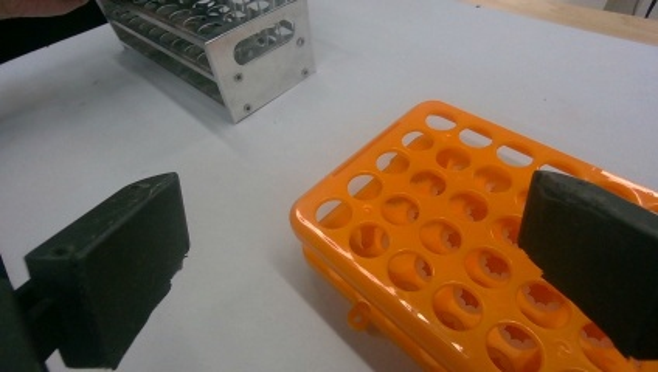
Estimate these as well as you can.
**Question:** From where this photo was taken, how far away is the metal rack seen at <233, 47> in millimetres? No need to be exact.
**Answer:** 259 mm

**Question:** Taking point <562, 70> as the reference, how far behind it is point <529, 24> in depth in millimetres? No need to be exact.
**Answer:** 58 mm

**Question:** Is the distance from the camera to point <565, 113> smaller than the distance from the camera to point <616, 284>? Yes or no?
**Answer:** No

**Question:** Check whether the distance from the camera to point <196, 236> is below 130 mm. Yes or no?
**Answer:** No

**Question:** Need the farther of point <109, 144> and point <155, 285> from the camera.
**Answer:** Point <109, 144>

